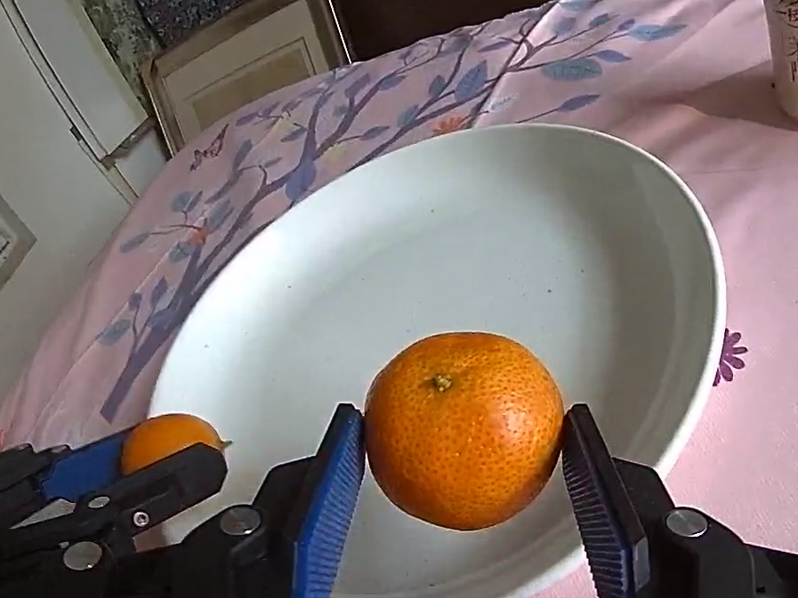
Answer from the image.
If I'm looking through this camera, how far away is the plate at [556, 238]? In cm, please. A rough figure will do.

Maybe 25 centimeters.

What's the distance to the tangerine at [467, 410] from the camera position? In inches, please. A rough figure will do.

The depth is 4 inches.

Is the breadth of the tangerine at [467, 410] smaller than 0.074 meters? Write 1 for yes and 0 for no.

1

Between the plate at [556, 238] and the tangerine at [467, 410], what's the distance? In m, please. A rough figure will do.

Best guess: 0.15 meters.

